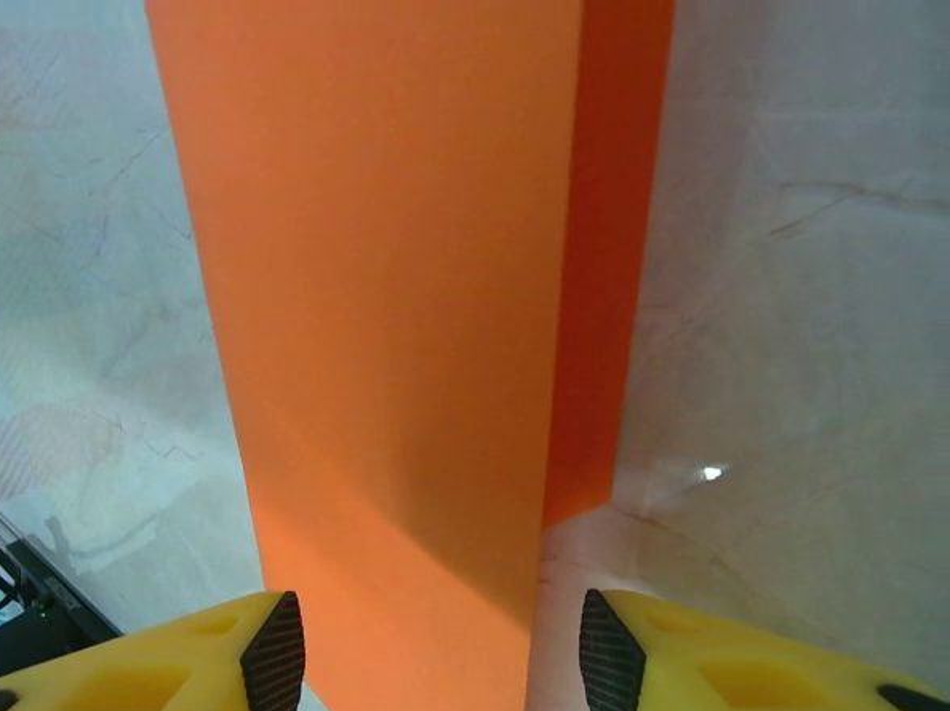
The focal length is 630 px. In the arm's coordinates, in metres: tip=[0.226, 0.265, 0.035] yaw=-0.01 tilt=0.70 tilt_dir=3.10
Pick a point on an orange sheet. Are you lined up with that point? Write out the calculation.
Orange sheet: pixel (376, 144)
Spot straight below the gripper: (474, 591)
Error right in the picture ≈ -0.017 m
Error up in the picture ≈ 0.066 m
Picture right, in the arm's axes = (cos(yaw), sin(yaw)) = (cos(-0.01), sin(-0.01)) = (1.000, -0.010)
Picture up, in the arm's axes = (-sin(yaw), cos(yaw)) = (0.010, 1.000)
Move = error right × picture right + error up × picture up = -0.017 × (1.000, -0.010) + 0.066 × (0.010, 1.000) = (-0.016, 0.066) m
New position = tip + move = (0.226, 0.265) + (-0.016, 0.066) = (0.210, 0.331) m
Distance to move = √((-0.016)² + 0.066²) = 0.068 m
Lined up (within 0.02 m)? 0.068 ≥ 0.02, so no
